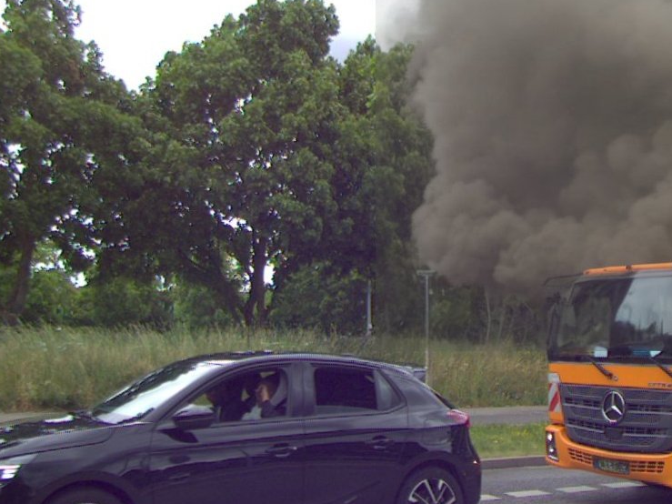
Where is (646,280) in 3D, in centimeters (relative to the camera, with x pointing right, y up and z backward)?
(345, -31, -985)

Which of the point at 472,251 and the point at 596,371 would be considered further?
the point at 472,251

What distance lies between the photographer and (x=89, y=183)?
2004 centimetres

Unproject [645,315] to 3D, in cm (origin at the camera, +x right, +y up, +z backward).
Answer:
(342, -67, -978)

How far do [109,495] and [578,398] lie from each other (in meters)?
4.86

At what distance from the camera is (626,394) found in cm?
809

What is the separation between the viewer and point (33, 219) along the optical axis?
20451mm

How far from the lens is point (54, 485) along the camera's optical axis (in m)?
5.36

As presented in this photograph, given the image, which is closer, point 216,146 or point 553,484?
point 553,484

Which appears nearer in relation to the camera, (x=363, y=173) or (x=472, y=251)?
(x=363, y=173)

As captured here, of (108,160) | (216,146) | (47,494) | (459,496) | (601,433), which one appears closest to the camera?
(47,494)

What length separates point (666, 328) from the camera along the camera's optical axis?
7.91 m

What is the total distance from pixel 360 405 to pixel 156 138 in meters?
15.0

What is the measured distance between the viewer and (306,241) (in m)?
23.5

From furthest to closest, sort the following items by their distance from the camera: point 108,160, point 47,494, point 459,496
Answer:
point 108,160 → point 459,496 → point 47,494

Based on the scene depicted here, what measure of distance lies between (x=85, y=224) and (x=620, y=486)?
57.4ft

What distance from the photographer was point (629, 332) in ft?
27.4

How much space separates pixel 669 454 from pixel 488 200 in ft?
53.3

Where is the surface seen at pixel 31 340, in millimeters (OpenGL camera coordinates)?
(-5655, -1592, -16753)

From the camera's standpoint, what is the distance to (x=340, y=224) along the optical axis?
21593 millimetres

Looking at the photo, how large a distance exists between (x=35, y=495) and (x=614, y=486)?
6.34m

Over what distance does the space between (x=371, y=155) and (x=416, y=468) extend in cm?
1805

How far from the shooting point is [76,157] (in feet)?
63.9
